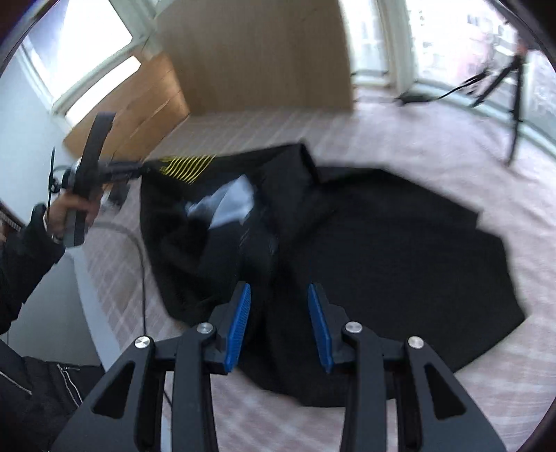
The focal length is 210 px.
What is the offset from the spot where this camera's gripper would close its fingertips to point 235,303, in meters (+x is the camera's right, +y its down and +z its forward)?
(-0.022, -0.002, -0.032)

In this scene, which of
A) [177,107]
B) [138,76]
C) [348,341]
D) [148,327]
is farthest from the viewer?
[177,107]

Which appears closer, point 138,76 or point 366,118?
point 366,118

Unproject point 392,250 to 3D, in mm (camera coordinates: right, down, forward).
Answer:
(112, 19, 189)

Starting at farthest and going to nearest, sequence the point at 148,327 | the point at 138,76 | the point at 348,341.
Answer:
the point at 138,76
the point at 148,327
the point at 348,341

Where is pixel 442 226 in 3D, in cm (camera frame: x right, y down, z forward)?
(17.6, -0.5, 18.0)

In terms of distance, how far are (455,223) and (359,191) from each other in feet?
0.401

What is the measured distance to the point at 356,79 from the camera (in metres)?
0.369

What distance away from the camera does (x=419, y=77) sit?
0.293 meters

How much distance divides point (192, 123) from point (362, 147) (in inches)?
20.08

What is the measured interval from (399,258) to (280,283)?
4.74 inches

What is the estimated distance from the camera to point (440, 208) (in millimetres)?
191

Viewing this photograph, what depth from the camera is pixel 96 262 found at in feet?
1.186

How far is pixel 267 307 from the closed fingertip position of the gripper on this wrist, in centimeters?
7.5

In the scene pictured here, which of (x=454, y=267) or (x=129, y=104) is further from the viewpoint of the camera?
(x=129, y=104)

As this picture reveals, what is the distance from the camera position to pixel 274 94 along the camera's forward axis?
37.7 centimetres

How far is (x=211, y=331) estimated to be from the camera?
7.4cm

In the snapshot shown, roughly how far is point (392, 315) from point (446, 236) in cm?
10.3

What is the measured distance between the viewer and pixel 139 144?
544 mm

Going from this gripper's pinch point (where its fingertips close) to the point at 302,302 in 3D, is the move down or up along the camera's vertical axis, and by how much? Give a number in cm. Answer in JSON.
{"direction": "down", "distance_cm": 2.9}

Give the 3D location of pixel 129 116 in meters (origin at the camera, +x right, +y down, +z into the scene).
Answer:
(-0.467, -0.362, 0.478)

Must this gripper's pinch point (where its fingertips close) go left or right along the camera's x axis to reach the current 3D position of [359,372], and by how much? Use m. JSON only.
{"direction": "right", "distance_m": 0.024}

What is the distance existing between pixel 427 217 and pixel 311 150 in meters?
0.191

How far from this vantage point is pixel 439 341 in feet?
0.422

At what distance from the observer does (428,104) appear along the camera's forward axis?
0.947 feet

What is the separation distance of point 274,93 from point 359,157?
24.6cm

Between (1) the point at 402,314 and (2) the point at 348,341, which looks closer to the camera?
(2) the point at 348,341
